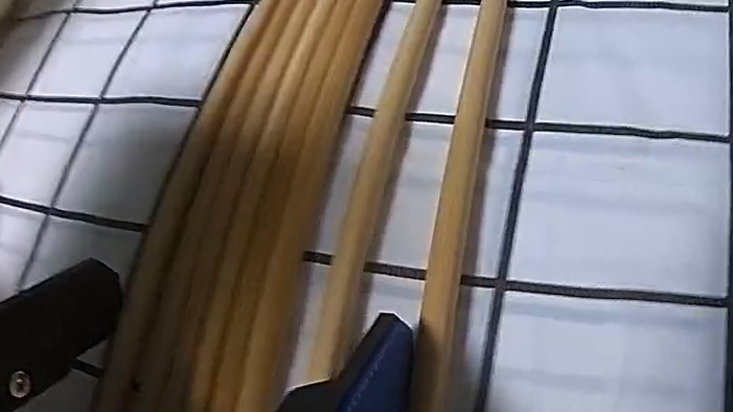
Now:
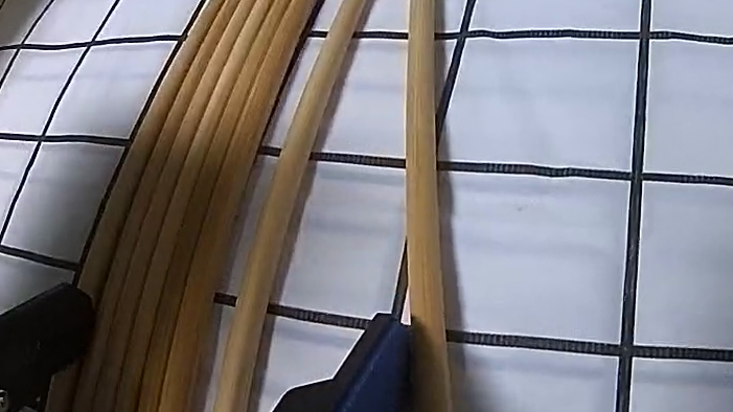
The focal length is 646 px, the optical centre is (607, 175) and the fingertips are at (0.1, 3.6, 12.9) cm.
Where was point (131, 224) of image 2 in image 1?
[206, 182]
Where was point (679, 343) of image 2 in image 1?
out of view
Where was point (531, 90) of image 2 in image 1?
[628, 57]
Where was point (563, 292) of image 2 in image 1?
[669, 247]
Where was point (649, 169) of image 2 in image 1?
out of view
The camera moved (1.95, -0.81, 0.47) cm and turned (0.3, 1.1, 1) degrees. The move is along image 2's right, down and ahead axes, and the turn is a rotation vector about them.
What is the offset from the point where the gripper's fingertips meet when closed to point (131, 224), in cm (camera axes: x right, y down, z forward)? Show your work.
Same point in image 1: (206, 182)
Lens distortion: too large to triangulate
Estimated depth: about 13.0 cm
Right of the camera: about -12.0 cm
Down from the camera: about 1.2 cm
Offset = (right, down, depth) - fingertips = (-12.0, 1.2, 13.0) - (0.1, 3.6, 12.9) = (-12.1, -2.4, 0.1) cm
Between the fingers? no
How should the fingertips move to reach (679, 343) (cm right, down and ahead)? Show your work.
Same point in image 1: out of view, so can't triangulate
Estimated depth: about 12.2 cm
Right of the camera = (x - centre x) * depth / focal length = (679 - 607) * 12.2 / 646 = 1.4 cm
Down from the camera = (y - centre y) * depth / focal length = (343 - 175) * 12.2 / 646 = 3.2 cm
Offset = (right, down, depth) - fingertips = (1.4, 3.2, 12.2) - (0.1, 3.6, 12.9) = (1.3, -0.4, -0.7) cm
Between the fingers? yes
